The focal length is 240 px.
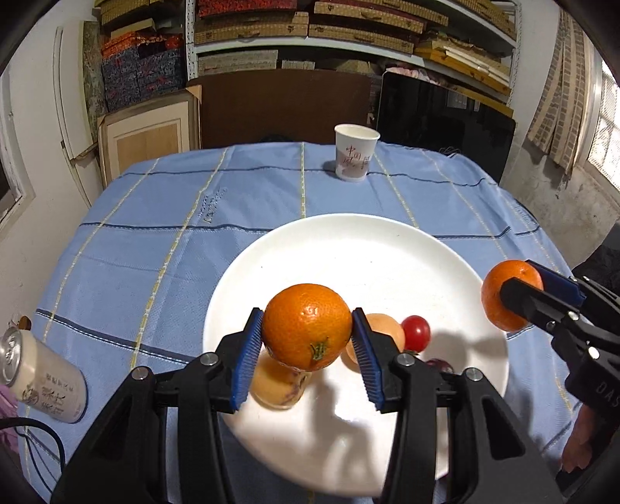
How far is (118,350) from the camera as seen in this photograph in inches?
6.30

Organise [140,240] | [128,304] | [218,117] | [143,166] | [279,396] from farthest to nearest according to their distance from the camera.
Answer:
[218,117] → [143,166] → [140,240] → [128,304] → [279,396]

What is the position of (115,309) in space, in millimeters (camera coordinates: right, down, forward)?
(-201, 57, 187)

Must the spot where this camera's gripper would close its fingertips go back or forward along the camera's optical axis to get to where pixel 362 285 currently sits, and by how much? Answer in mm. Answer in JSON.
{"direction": "forward", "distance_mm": 95}

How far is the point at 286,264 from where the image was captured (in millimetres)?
224

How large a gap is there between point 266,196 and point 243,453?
31.1 cm

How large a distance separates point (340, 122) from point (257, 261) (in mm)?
1090

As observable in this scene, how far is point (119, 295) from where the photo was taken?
0.654 ft

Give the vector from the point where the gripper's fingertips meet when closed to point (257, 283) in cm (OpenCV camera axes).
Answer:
(-4.2, -1.1, 7.1)

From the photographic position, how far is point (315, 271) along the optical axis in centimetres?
22.9

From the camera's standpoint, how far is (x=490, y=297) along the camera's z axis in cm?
11.5

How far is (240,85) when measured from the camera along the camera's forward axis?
0.882 m

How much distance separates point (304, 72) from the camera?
0.875m

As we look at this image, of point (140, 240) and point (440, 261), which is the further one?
point (140, 240)

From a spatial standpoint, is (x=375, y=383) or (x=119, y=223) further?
(x=119, y=223)

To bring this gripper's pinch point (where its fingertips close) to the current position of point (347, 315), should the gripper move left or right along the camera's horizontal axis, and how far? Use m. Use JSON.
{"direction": "right", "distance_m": 0.020}

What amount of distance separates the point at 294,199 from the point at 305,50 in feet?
3.506

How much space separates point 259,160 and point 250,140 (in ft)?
2.532

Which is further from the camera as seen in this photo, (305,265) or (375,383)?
(305,265)

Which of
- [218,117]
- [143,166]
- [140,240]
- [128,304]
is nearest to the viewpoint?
[128,304]

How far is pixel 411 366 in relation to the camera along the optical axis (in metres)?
0.071

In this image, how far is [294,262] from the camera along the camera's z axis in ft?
0.748

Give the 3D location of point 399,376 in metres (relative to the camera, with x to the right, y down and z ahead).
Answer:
(0.032, 0.041, 0.070)

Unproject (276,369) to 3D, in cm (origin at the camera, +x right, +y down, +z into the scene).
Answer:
(-1.8, 6.7, 13.0)

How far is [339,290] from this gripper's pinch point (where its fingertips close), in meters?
0.094

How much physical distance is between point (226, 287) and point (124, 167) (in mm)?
1284

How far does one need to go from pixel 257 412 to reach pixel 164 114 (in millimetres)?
1254
